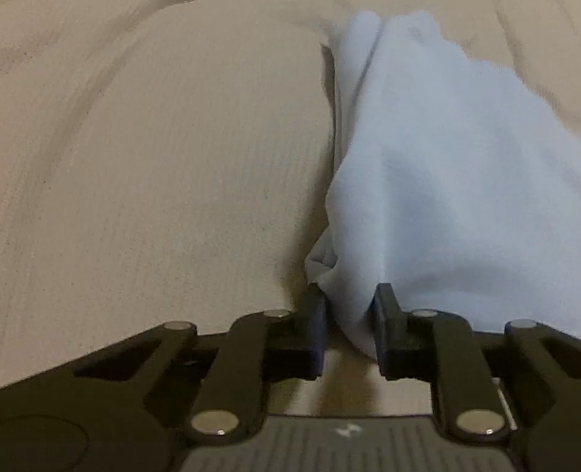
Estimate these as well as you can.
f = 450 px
which one is more distant the grey bed cover at (114, 100) or the surface at (412, 360)
Answer: the grey bed cover at (114, 100)
In terms of depth, which comes first from the camera: the surface at (487, 418) or the surface at (242, 211)?
Answer: the surface at (487, 418)
Answer this for the image: the surface at (116, 87) closer to the camera than the surface at (24, 338)? Return a boolean.
Answer: false
The grey bed cover at (114, 100) to the surface at (242, 211), how far? Round it.
Answer: 8 cm
